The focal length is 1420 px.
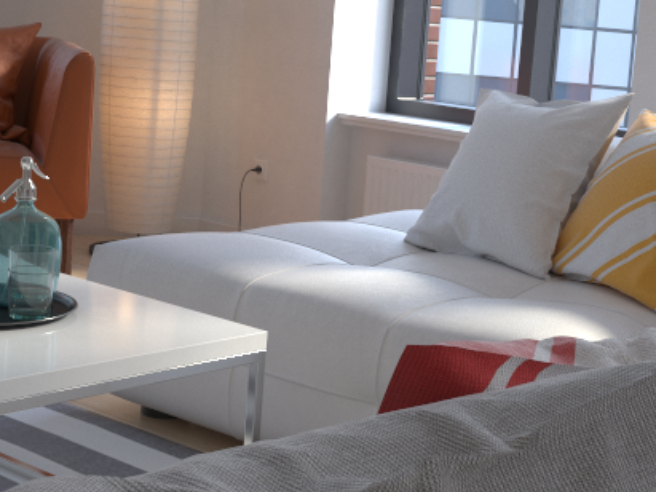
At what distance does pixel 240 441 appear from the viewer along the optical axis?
332 centimetres

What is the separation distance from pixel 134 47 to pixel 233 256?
6.99 feet

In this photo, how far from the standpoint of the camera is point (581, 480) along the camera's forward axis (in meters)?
0.75

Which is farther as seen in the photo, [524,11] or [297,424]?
[524,11]

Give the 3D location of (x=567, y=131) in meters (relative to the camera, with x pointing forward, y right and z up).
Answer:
(3.35, 0.57, 0.27)

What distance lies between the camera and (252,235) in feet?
11.7

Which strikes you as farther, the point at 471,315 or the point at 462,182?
the point at 462,182

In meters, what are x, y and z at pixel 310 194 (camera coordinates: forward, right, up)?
(5.44, -0.06, 0.20)

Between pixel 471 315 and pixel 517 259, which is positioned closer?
pixel 471 315

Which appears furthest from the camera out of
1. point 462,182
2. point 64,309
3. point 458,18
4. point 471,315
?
point 458,18

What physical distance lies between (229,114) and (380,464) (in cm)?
505

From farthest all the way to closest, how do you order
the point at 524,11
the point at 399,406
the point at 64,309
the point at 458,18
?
the point at 458,18, the point at 524,11, the point at 64,309, the point at 399,406

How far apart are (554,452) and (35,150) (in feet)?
13.7

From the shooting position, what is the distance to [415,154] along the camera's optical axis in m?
5.27

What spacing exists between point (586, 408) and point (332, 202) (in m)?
4.70

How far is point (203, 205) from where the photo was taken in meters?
5.84

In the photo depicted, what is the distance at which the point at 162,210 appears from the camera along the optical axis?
17.7 ft

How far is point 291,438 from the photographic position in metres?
0.73

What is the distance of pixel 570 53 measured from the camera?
5.14 m

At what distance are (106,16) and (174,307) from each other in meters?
2.85

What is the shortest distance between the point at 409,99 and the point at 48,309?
326 cm

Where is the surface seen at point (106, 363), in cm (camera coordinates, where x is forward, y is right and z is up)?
(224, -34, -18)

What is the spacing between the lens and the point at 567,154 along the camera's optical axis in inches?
131
